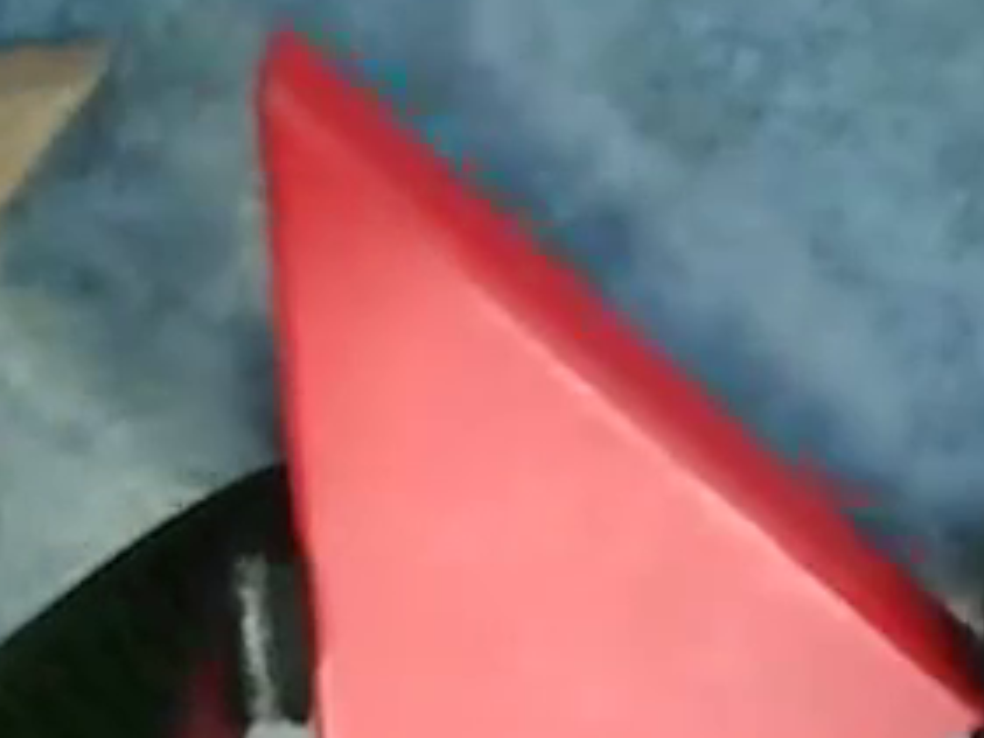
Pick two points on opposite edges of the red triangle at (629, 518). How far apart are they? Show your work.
Real size ≈ 3.8 cm
Opposite edges: (306, 550), (836, 499)
Size in the image = √((836 − 306)² + (550 − 499)²) = 532 px
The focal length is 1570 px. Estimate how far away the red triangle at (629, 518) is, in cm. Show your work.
Distance = focal length × real size ÷ size in the image = 1570 × 3.8 ÷ 532 = 11.2 cm
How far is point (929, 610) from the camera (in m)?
0.111
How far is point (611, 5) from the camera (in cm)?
9.8
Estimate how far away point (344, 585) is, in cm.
10.8
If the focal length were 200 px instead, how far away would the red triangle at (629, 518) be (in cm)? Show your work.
Distance = focal length × real size ÷ size in the image = 200 × 3.8 ÷ 532 = 1.4 cm
